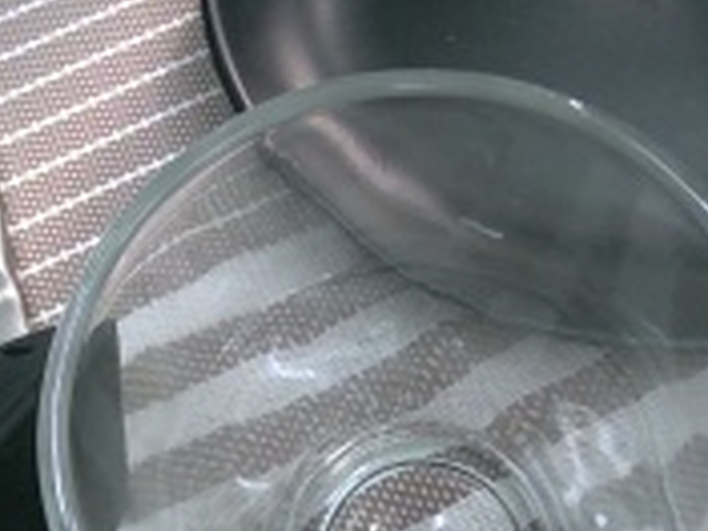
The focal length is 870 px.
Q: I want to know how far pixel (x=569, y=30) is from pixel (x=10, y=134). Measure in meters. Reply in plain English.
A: distance from pixel (x=569, y=30) to pixel (x=10, y=134) is roughly 0.139 m
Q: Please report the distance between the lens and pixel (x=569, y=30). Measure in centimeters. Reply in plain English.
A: Pixel (x=569, y=30) is at a depth of 21.3 cm.
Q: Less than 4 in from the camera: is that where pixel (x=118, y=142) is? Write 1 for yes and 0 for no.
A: 0
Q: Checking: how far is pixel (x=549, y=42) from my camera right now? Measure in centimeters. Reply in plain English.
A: From the lens, pixel (x=549, y=42) is about 21.2 cm away.
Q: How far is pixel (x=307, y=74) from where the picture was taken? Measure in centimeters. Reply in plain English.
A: Looking through the camera, pixel (x=307, y=74) is about 20.3 cm away.
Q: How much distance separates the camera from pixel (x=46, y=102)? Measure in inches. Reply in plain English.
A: Along the camera's viewing axis, pixel (x=46, y=102) is 8.8 in out.
